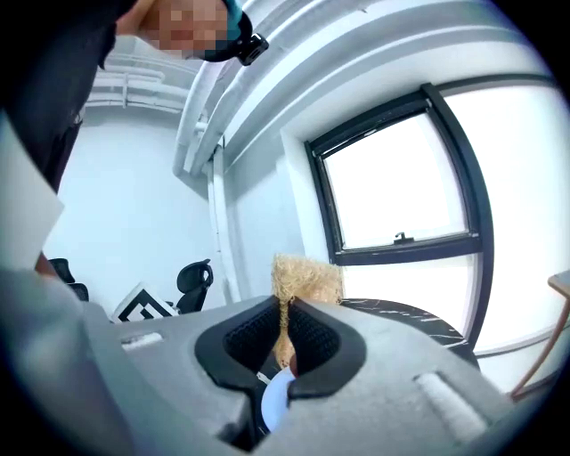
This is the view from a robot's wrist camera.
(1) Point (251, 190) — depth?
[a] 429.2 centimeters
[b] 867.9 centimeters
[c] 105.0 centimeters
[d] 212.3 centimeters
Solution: c
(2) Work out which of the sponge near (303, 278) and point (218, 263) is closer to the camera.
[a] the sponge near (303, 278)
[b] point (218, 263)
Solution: a
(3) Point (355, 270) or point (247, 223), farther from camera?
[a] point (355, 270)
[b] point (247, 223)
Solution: b
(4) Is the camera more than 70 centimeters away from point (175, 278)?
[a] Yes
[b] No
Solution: a
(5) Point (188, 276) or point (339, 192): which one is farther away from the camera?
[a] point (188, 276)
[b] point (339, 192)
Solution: b
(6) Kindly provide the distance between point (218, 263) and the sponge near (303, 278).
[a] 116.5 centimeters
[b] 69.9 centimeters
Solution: a
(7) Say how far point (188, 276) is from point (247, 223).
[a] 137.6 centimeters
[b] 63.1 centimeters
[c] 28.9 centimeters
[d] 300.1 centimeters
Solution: b
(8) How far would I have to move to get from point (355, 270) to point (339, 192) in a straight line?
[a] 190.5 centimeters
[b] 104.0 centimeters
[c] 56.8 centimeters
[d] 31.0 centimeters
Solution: c
